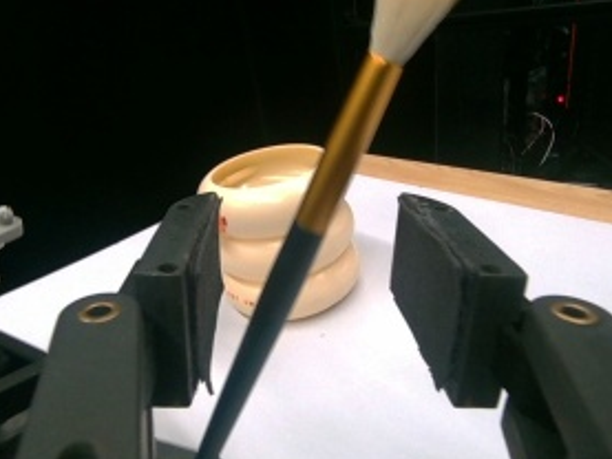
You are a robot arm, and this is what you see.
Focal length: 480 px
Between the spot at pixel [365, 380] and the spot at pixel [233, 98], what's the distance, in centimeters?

93.0

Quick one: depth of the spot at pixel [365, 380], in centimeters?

27.1

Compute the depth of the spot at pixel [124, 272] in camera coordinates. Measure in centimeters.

42.6

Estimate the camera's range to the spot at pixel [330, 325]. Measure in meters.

0.317

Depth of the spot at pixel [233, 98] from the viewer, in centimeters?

109.2

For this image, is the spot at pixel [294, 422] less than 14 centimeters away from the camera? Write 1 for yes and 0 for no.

0

